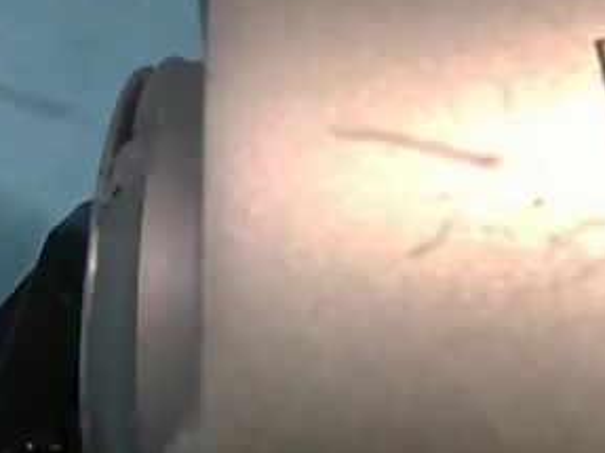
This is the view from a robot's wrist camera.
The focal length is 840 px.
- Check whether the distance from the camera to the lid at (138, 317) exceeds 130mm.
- no
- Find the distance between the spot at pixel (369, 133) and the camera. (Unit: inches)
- 2.4in
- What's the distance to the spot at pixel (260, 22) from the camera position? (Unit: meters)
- 0.065m
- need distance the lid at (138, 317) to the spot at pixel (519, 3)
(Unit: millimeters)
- 39mm
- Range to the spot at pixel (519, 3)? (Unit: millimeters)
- 64mm
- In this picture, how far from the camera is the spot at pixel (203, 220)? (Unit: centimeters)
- 6.1cm
